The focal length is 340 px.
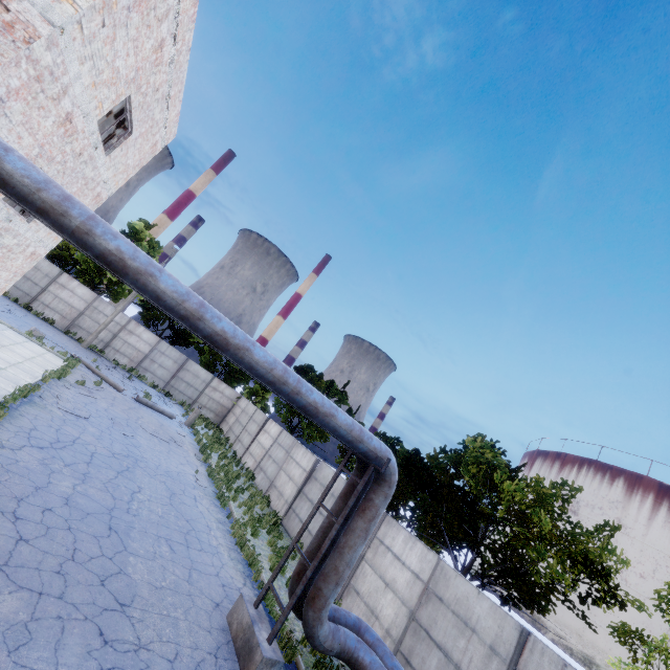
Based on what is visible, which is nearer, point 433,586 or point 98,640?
point 98,640

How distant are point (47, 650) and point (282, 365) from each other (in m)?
5.34

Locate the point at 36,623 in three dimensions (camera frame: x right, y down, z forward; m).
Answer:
(-4.50, 4.35, 5.05)

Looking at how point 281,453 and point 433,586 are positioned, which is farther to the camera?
point 281,453

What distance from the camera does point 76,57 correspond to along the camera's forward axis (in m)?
7.44

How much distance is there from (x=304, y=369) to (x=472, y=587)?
1978 centimetres

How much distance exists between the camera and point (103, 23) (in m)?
7.33

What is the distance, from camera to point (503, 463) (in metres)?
13.1

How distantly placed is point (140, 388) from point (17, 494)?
20.1 m

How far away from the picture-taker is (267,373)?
6.58 meters

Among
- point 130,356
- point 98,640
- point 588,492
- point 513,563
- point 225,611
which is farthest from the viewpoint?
point 588,492

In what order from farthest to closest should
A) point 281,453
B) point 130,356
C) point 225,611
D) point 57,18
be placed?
point 130,356 > point 281,453 > point 225,611 > point 57,18

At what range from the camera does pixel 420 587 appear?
10.9m

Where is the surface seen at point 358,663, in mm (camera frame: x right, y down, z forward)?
(545, 7600, 7758)

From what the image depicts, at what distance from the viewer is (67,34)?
6770 mm

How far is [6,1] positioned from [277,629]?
520 inches

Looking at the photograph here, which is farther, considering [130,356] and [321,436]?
[130,356]

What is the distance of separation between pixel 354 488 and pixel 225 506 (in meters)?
8.07

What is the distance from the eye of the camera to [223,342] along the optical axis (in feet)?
20.2

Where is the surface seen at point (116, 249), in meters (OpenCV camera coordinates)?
(-3.43, -1.34, 5.27)

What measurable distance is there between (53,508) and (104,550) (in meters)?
1.52

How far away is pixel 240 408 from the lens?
31703mm

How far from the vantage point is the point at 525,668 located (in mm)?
7992
